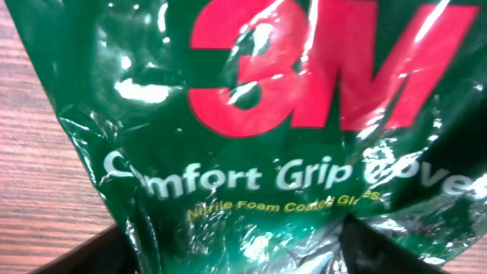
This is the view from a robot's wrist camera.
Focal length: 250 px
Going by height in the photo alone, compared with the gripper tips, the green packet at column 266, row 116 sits higher.
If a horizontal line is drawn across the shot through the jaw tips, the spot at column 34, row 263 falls below it.
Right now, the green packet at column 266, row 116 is 0.048 m from the gripper tips.
